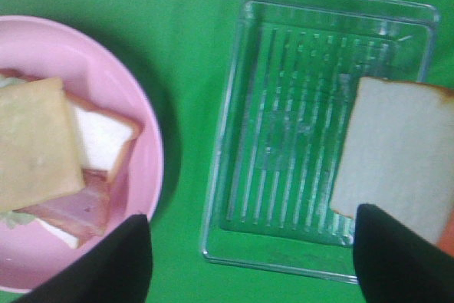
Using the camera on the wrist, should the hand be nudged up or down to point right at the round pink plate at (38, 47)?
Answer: Up
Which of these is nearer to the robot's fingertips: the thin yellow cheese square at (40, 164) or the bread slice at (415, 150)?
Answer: The bread slice
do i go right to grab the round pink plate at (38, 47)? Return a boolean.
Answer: False
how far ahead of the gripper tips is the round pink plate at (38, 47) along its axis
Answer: Approximately 21.0 centimetres
